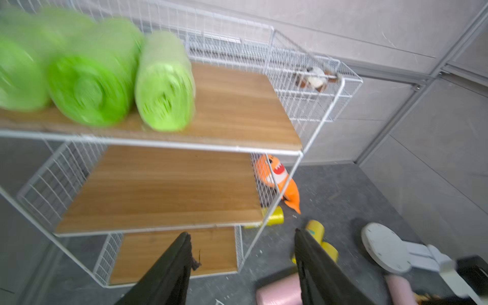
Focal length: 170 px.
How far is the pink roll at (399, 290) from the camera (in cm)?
42.9
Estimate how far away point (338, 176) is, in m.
0.782
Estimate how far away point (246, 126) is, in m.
0.187
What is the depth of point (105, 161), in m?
0.308
